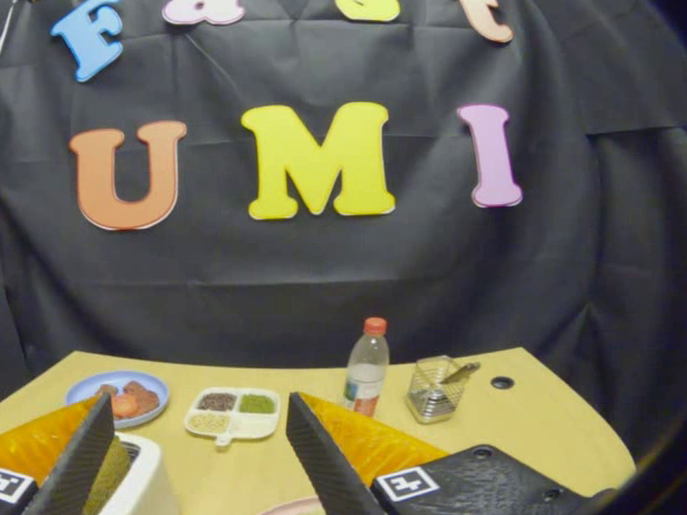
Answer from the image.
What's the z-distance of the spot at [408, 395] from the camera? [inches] Depth: 25.7 in.
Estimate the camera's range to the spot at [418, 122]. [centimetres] Somewhere near 85.9 cm.
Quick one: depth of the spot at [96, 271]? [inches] 29.2 in, roughly.
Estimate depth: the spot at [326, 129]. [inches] It's about 32.5 in away.
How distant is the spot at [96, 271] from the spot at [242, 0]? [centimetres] roughly 95.7 cm
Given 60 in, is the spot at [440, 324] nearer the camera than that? Yes.
